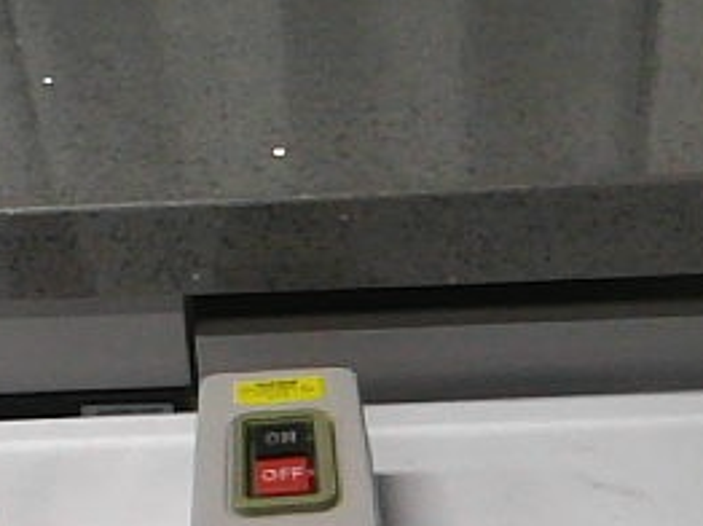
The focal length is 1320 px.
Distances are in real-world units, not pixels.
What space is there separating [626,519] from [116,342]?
0.211 m

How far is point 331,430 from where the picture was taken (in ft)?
1.408

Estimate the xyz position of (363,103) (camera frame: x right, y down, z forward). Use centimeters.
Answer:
(0.5, -7.0, 59.3)

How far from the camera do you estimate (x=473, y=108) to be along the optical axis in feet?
1.903

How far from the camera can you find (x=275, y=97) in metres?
0.606

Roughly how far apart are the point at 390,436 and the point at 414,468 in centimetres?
2.5

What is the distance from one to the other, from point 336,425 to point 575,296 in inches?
5.73

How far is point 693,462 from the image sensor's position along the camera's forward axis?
50.3cm

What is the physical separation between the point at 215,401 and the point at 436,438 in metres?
0.106

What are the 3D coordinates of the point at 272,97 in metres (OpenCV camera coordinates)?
(-0.036, -0.075, 0.607)

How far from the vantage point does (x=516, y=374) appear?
1.802 ft

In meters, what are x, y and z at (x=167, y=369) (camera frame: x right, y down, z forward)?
(-0.077, 0.044, 0.547)

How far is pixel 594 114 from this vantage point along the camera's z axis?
566mm

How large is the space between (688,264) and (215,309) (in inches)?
7.20

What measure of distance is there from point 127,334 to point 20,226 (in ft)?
0.224

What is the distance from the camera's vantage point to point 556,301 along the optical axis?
1.770ft

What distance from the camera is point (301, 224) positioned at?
1.637 feet

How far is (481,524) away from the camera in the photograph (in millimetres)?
469
